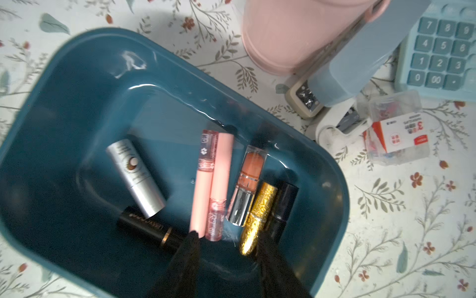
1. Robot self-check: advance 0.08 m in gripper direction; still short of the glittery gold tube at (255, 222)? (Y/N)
N.
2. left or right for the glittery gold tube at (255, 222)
right
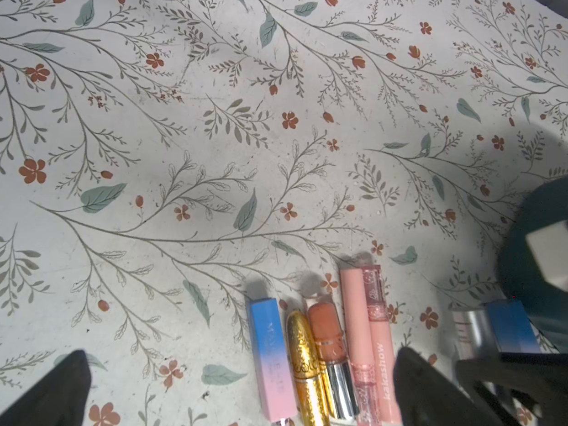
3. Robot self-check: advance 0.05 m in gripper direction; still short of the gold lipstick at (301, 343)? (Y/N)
Y.
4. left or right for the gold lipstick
right
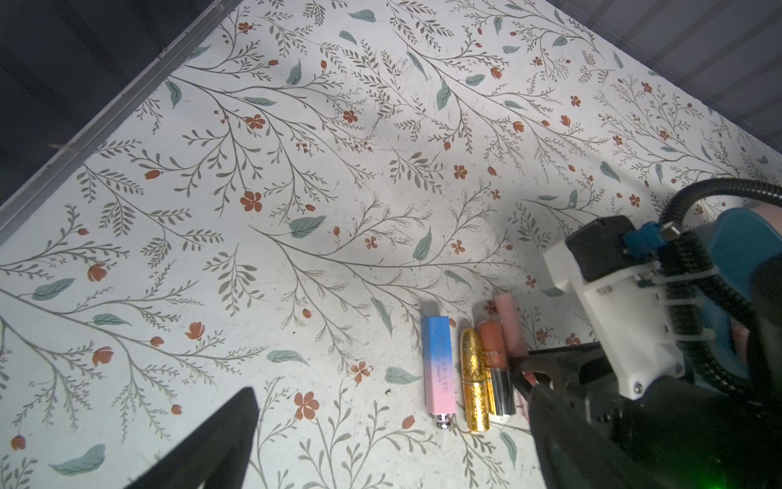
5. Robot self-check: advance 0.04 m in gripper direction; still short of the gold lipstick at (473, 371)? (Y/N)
Y.
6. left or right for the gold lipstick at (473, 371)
right
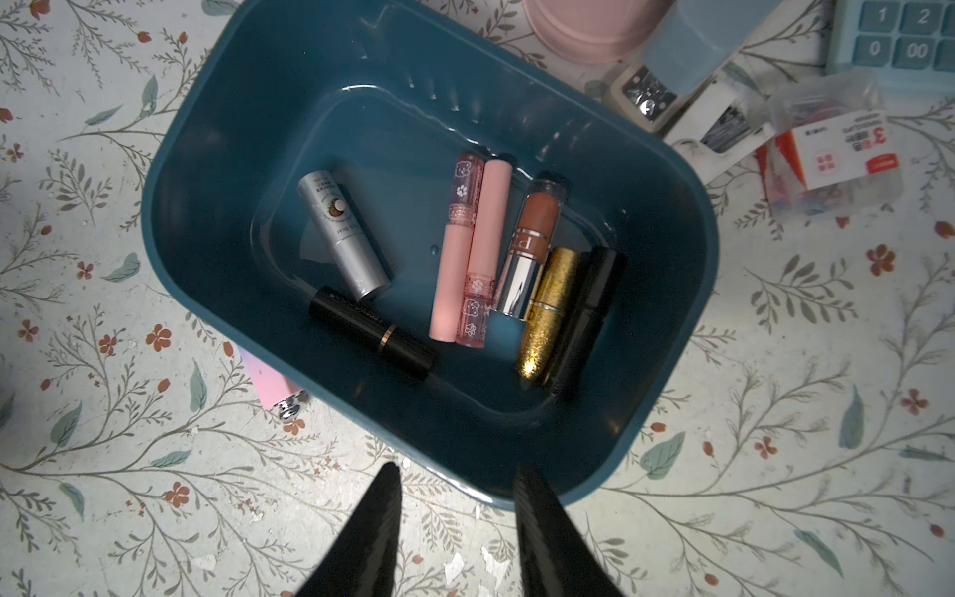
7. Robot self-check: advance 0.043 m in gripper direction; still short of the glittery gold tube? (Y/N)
Y.
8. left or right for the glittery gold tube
right
